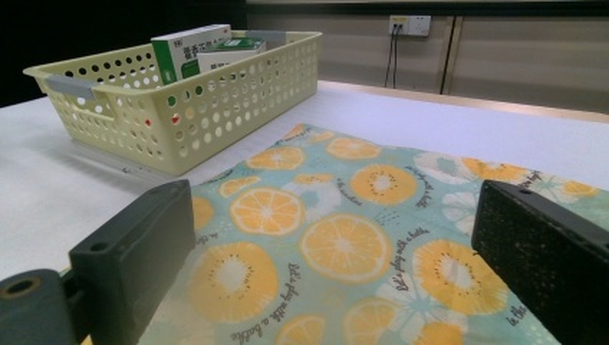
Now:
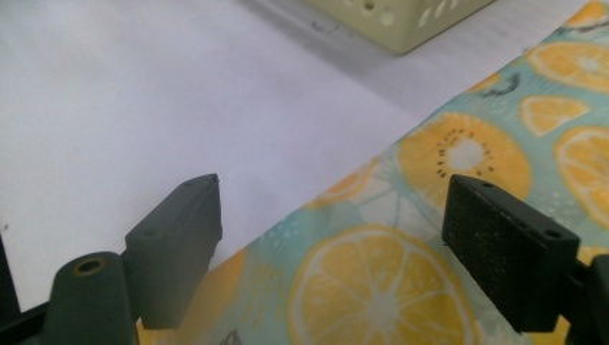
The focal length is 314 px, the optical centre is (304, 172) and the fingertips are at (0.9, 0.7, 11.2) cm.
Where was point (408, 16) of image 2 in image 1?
[170, 152]
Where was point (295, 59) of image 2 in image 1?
[103, 193]
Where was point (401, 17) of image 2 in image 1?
[166, 154]
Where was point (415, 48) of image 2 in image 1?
[191, 169]
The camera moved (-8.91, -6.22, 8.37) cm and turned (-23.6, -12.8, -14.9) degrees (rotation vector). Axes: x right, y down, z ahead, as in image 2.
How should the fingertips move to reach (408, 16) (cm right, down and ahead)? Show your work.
Same point in image 1: (170, 152)
Lens distortion: small
Corrected for the turn = (170, 152) rotated by (23.6, 12.8, 14.9) degrees = (262, -11)
Parallax in x = 262 - 408 = -146 px
Pixels from centre = 262 - 304 = -42 px
Depth = (focal length * move right - pixels from centre * move ahead) / parallax = (314 * (-8.91) - (-42) * 8.37) / (-146) = (-2797.74 - (-351.54)) / (-146) = -2446.2 / (-146) = 16.8 cm
Right of the camera = (x - centre x) * depth / focal length = (408 - 304) * 16.8 / 314 = 5.6 cm
Down from the camera = (y - centre y) * depth / focal length = (16 - 172) * 16.8 / 314 = -8.3 cm
From the fingertips = (right, down, depth) - fingertips = (5.6, -8.3, 16.8) - (0.9, 0.7, 11.2) = (4.7, -9.0, 5.6) cm
Between the fingers? no
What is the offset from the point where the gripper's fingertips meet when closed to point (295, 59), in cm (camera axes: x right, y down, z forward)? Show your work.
Same point in image 1: (103, 193)
Lens distortion: small
Corrected for the turn = (103, 193) rotated by (23.6, 12.8, 14.9) degrees = (196, 21)
Parallax in x = 196 - 295 = -99 px
Pixels from centre = 196 - 304 = -108 px
Depth = (focal length * move right - pixels from centre * move ahead) / parallax = (314 * (-8.91) - (-108) * 8.37) / (-99) = (-2797.74 - (-903.96)) / (-99) = -1893.78 / (-99) = 19.1 cm
Right of the camera = (x - centre x) * depth / focal length = (295 - 304) * 19.1 / 314 = -0.5 cm
Down from the camera = (y - centre y) * depth / focal length = (59 - 172) * 19.1 / 314 = -6.9 cm
From the fingertips = (right, down, depth) - fingertips = (-0.5, -6.9, 19.1) - (0.9, 0.7, 11.2) = (-1.4, -7.6, 7.9) cm
Between the fingers? no
